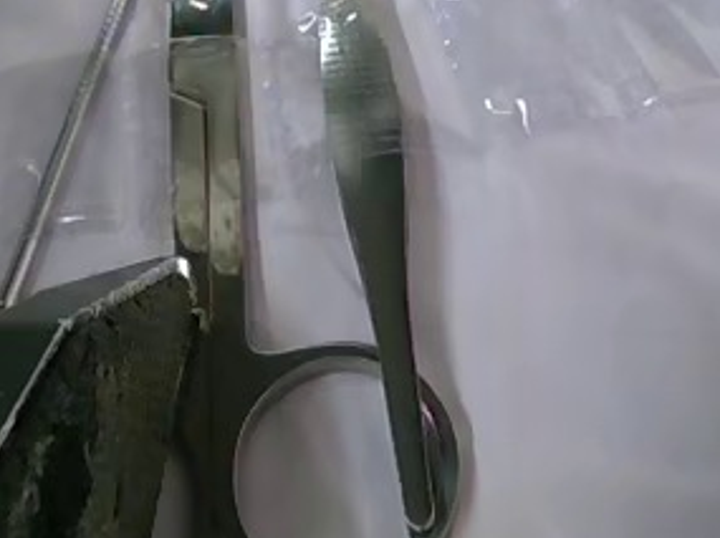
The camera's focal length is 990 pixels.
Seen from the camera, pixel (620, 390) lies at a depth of 9.7 cm.
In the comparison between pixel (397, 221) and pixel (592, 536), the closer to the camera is pixel (592, 536).
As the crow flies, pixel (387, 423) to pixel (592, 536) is 2.2 cm.
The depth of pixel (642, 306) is 10.2 cm.
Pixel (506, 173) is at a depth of 11.2 cm.
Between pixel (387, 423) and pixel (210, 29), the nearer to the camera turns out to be pixel (387, 423).
